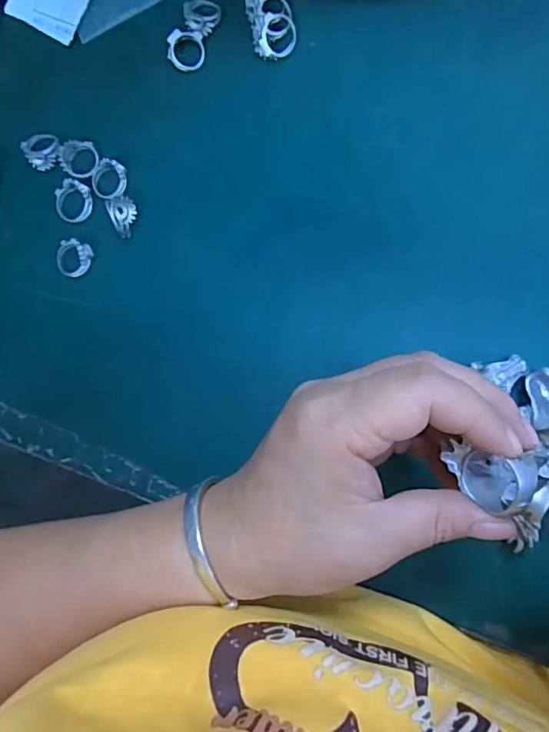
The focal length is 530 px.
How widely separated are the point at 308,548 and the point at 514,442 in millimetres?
78

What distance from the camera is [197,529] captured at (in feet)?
0.66

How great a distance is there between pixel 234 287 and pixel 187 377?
0.06 meters

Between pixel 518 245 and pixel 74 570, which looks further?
pixel 518 245

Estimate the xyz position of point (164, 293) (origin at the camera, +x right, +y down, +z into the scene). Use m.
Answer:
(-0.062, -0.041, 0.303)

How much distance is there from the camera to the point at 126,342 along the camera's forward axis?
0.997ft

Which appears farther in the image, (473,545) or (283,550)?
(473,545)

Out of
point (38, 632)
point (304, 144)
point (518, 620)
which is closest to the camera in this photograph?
point (38, 632)

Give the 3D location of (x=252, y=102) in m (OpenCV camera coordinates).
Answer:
(-0.013, -0.152, 0.307)

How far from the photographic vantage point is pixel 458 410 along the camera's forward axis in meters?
0.17

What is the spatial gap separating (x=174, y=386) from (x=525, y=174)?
220 millimetres

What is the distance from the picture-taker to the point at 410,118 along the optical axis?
0.962 feet

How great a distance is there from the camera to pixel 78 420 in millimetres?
306

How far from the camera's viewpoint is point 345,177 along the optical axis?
29.5 centimetres

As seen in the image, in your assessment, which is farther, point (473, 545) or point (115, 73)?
point (115, 73)

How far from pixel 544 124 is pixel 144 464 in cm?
28.4

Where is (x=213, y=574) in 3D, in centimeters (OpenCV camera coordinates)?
(-2.3, 7.7, 19.7)

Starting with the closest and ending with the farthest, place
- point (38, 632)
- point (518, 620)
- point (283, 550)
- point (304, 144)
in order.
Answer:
point (283, 550) → point (38, 632) → point (518, 620) → point (304, 144)

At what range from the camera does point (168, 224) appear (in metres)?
0.31

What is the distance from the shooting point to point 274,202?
29.9cm

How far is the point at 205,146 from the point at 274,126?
41 mm

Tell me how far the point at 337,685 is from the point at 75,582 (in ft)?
0.35

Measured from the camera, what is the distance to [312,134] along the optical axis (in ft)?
0.98
